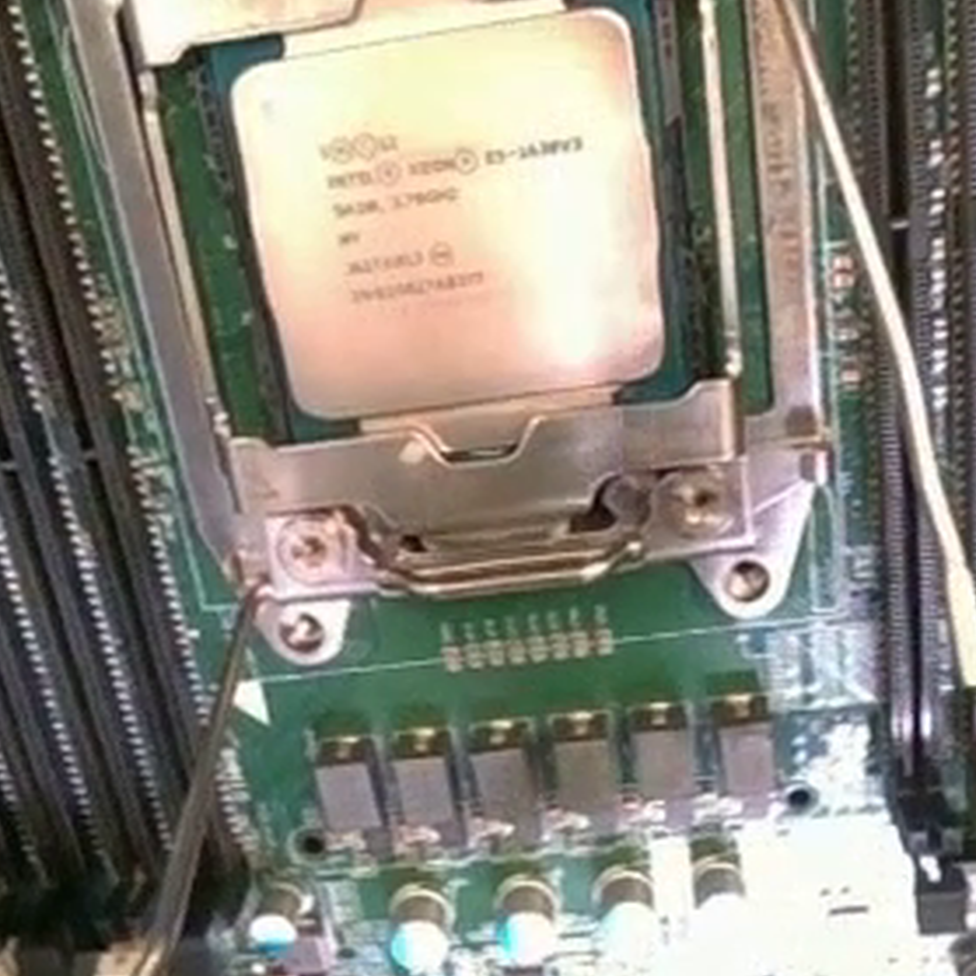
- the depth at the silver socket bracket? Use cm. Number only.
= 16.2
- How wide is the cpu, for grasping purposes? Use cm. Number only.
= 4.4
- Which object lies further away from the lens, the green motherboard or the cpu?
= green motherboard
